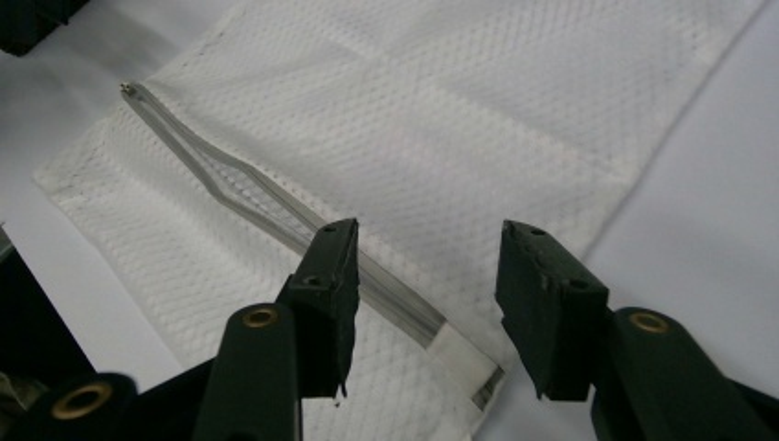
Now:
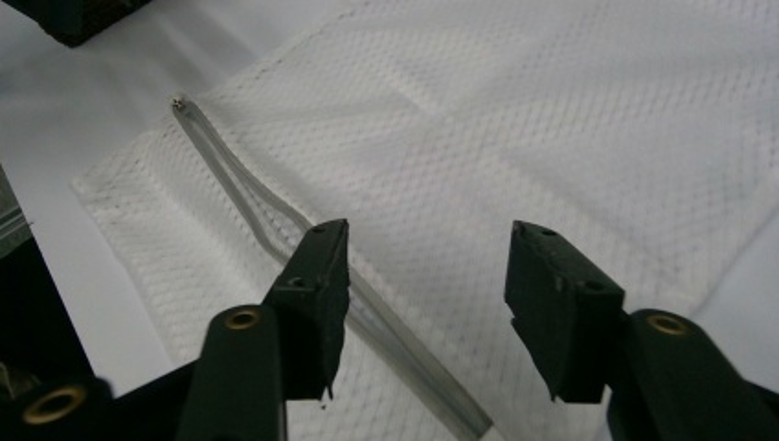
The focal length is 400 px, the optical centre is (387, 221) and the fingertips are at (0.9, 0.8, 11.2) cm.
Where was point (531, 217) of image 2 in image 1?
[473, 136]
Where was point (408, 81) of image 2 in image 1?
[345, 31]
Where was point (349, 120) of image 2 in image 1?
[292, 76]
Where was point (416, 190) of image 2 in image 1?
[360, 128]
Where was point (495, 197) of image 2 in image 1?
[436, 123]
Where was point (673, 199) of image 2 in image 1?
[604, 95]
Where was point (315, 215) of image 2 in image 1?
[263, 163]
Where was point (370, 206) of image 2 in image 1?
[318, 150]
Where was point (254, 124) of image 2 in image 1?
[200, 94]
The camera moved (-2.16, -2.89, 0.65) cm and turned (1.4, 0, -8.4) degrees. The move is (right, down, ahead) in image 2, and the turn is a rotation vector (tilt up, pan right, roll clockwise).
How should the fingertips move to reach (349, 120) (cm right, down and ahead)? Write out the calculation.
Match in image 1: (292, 76)
Lens distortion: small
Without the rotation = (292, 76) rotated by (-1.4, 0, 8.4) degrees = (314, 75)
Parallax in y = 75 - 120 = -45 px
Pixels from centre = 75 - 221 = -146 px
Depth = (focal length · move down - pixels from centre · move ahead) / parallax = (400 · (-2.89) - (-146) · 0.65) / (-45) = (-1156 - (-94.9)) / (-45) = -1061.1 / (-45) = 23.6 cm
Right of the camera = (x - centre x) · depth / focal length = (349 - 387) · 23.6 / 400 = -2.2 cm
Down from the camera = (y - centre y) · depth / focal length = (120 - 221) · 23.6 / 400 = -6.0 cm
Offset = (right, down, depth) - fingertips = (-2.2, -6.0, 23.6) - (0.9, 0.8, 11.2) = (-3.1, -6.8, 12.4) cm
Between the fingers? no
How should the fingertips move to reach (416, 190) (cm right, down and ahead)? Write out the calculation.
Match in image 1: (360, 128)
Lens distortion: small
Without the rotation = (360, 128) rotated by (-1.4, 0, 8.4) degrees = (373, 135)
Parallax in y = 135 - 190 = -55 px
Pixels from centre = 135 - 221 = -86 px
Depth = (focal length · move down - pixels from centre · move ahead) / parallax = (400 · (-2.89) - (-86) · 0.65) / (-55) = (-1156 - (-55.9)) / (-55) = -1100.1 / (-55) = 20.0 cm
Right of the camera = (x - centre x) · depth / focal length = (416 - 387) · 20.0 / 400 = 1.4 cm
Down from the camera = (y - centre y) · depth / focal length = (190 - 221) · 20.0 / 400 = -1.6 cm
Offset = (right, down, depth) - fingertips = (1.4, -1.6, 20.0) - (0.9, 0.8, 11.2) = (0.5, -2.4, 8.8) cm
Between the fingers? no
